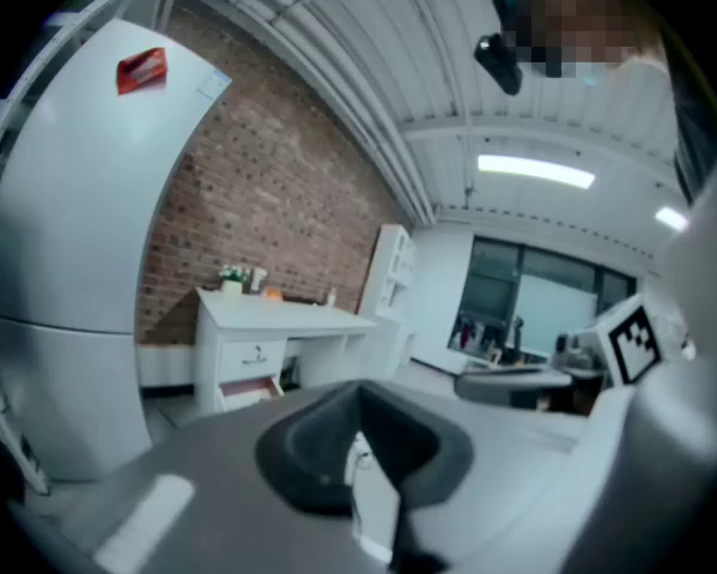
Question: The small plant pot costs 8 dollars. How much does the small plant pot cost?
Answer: The small plant pot costs 8 dollars.

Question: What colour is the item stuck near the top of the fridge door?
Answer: Red

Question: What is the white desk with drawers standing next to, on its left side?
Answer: The white desk is next to a tall fridge.

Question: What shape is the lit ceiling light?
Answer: A long rectangle

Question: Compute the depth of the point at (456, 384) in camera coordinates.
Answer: 0.5 ft

